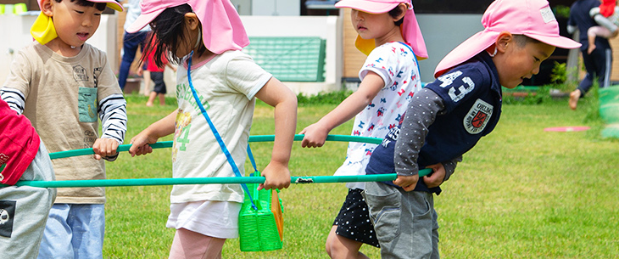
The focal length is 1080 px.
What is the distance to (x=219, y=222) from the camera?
330 centimetres

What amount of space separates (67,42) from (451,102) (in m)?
1.39

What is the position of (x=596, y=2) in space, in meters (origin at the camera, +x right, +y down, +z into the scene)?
(3.73, -1.67, 14.57)

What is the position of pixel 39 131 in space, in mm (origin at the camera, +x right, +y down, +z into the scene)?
(-968, 7, 3819)

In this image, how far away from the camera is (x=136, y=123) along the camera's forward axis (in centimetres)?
1025

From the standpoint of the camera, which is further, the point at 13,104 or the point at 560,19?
the point at 560,19

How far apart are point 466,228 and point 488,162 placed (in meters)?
2.70

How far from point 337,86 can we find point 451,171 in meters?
12.3

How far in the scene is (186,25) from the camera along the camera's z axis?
11.0 ft

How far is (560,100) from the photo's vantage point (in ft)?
50.1

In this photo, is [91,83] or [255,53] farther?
[255,53]

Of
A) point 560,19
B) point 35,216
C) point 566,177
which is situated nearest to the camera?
point 35,216

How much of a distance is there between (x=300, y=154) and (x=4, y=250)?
5.57 metres

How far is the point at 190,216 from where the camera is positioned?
10.8 feet

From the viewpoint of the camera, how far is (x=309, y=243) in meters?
5.55

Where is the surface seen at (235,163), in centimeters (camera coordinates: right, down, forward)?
(-23, 11, 335)

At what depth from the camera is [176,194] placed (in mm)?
3313

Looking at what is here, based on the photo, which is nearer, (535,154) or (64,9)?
(64,9)

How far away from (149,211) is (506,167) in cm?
318

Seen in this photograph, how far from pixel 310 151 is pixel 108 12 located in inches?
323

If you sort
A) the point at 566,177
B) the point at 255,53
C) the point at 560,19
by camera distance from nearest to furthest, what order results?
the point at 566,177, the point at 255,53, the point at 560,19

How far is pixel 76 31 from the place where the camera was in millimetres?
3796

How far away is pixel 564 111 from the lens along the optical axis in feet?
44.8
